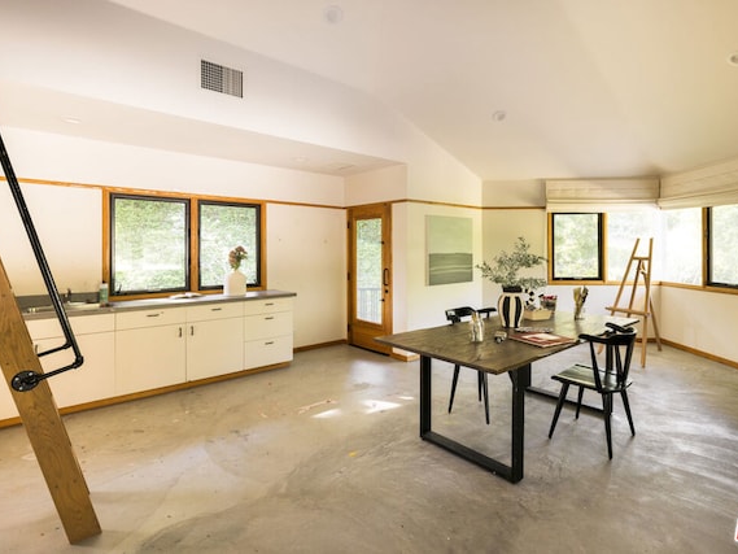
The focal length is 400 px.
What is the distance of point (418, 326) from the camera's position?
5304 mm

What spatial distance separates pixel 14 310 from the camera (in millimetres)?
1931

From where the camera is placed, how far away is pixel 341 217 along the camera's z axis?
19.9ft

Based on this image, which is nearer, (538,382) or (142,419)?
(142,419)

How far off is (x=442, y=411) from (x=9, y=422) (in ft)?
11.7

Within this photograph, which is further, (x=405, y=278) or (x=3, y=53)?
(x=405, y=278)

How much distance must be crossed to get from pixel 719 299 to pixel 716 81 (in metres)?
2.70

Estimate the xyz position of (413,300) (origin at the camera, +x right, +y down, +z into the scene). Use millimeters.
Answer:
(580, 303, 5221)

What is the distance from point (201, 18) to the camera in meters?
3.39

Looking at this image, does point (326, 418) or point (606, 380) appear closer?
point (606, 380)

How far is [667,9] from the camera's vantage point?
293cm

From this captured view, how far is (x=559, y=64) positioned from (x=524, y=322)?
96.6 inches

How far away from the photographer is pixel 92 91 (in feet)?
10.1

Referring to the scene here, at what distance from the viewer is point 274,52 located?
12.7ft

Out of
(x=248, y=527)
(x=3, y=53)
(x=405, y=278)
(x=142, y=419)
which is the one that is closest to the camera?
(x=248, y=527)

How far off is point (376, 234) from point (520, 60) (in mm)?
2684

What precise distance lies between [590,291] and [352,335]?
366 centimetres

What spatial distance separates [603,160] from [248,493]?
553 centimetres

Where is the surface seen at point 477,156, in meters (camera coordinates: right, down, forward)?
(1.51, -1.67, 5.52)

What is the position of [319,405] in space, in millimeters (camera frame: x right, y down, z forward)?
(-446, 1175, 3707)

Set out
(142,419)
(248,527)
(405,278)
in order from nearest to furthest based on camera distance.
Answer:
1. (248,527)
2. (142,419)
3. (405,278)

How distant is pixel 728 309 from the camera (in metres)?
4.68

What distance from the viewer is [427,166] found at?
17.5 feet
